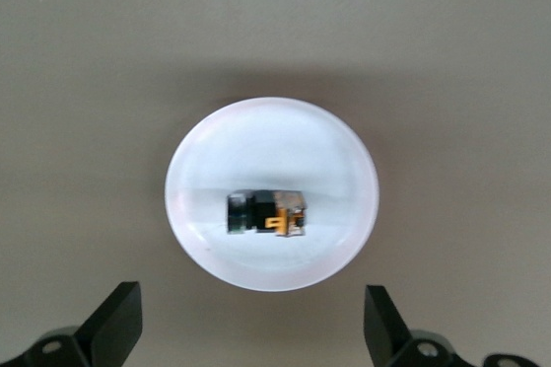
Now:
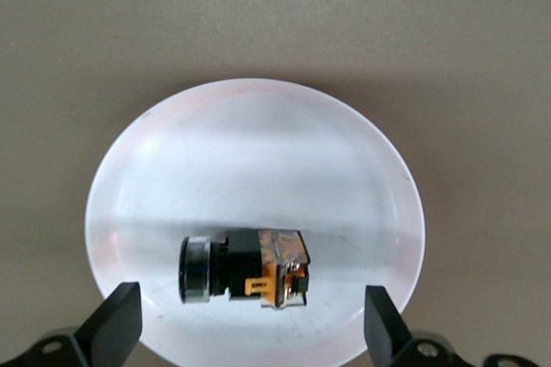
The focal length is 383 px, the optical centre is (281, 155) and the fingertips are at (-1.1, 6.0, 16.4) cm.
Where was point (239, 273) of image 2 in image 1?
[262, 214]
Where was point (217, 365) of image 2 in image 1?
[246, 278]
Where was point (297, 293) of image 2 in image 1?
[298, 227]
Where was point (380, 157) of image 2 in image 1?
[350, 145]
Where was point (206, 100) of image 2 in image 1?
[241, 109]
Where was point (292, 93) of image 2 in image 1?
[294, 105]
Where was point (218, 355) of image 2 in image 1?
[247, 271]
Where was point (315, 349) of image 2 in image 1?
[310, 265]
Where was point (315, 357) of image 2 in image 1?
[310, 272]
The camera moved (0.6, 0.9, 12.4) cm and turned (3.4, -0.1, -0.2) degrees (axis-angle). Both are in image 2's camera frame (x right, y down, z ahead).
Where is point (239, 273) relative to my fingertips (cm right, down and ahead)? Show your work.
Match in image 1: (262, 214)
Lens distortion: small
Corrected for the turn = (262, 214) rotated by (-3.4, 0.1, 0.2) degrees = (262, 237)
Parallax in y = 237 - 273 = -36 px
Pixels from centre = 237 - 155 = 82 px
Depth = (focal length · move down - pixels from centre · move ahead) / parallax = (383 · 0.9 - 82 · 12.4) / (-36) = (344.7 - 1016.8) / (-36) = -672.1 / (-36) = 18.7 cm
Right of the camera = (x - centre x) · depth / focal length = (239 - 281) · 18.7 / 383 = -2.1 cm
Down from the camera = (y - centre y) · depth / focal length = (273 - 155) · 18.7 / 383 = 5.8 cm
Offset = (right, down, depth) - fingertips = (-2.1, 5.8, 18.7) - (-1.1, 6.0, 16.4) = (-1.0, -0.2, 2.3) cm
Would closing now pinch that exact spot? no
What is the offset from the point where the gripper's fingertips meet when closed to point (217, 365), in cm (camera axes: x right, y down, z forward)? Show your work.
Match in image 1: (246, 278)
Lens distortion: small
Corrected for the turn = (246, 278) rotated by (-3.4, 0.1, 0.2) degrees = (245, 303)
Parallax in y = 303 - 365 = -62 px
Pixels from centre = 303 - 155 = 148 px
Depth = (focal length · move down - pixels from centre · move ahead) / parallax = (383 · 0.9 - 148 · 12.4) / (-62) = (344.7 - 1835.2) / (-62) = -1490.5 / (-62) = 24.0 cm
Right of the camera = (x - centre x) · depth / focal length = (217 - 281) · 24.0 / 383 = -4.0 cm
Down from the camera = (y - centre y) · depth / focal length = (365 - 155) · 24.0 / 383 = 13.2 cm
Offset = (right, down, depth) - fingertips = (-4.0, 13.2, 24.0) - (-1.1, 6.0, 16.4) = (-2.9, 7.2, 7.6) cm
Would closing now pinch that exact spot? no
